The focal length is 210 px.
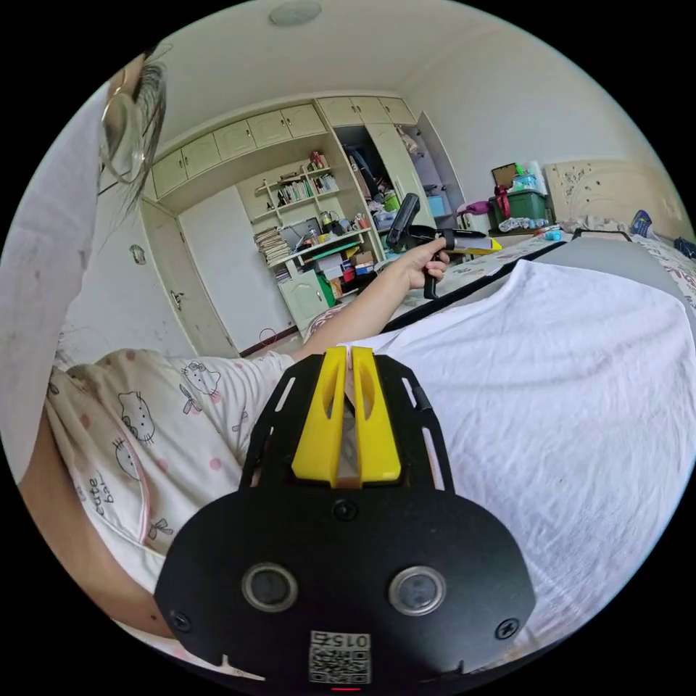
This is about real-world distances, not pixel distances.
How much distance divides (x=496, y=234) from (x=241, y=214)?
3.86 metres

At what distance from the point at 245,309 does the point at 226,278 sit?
64.2 centimetres

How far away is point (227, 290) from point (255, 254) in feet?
2.59

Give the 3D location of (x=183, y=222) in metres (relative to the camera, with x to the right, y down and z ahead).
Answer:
(-2.847, -2.295, 2.475)

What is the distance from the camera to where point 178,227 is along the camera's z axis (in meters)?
2.37

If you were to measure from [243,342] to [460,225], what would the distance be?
418.7cm

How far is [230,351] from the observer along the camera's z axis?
321.2 centimetres

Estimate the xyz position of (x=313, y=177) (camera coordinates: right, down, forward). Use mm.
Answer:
(-552, -3065, 2785)

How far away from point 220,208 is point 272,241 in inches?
57.10

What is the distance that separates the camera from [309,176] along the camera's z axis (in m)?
2.74

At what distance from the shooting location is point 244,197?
2695 mm

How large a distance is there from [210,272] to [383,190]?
3263mm

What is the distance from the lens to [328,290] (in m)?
3.16

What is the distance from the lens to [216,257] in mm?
2897

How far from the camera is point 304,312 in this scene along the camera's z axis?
297.1 cm

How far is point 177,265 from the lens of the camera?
84.90 inches

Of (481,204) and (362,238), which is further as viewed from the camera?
(362,238)

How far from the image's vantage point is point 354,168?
2429mm

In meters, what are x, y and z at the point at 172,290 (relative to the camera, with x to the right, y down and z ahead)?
(-2.151, -0.792, 1.952)

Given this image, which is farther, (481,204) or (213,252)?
(213,252)

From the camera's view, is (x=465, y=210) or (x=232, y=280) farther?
(x=232, y=280)
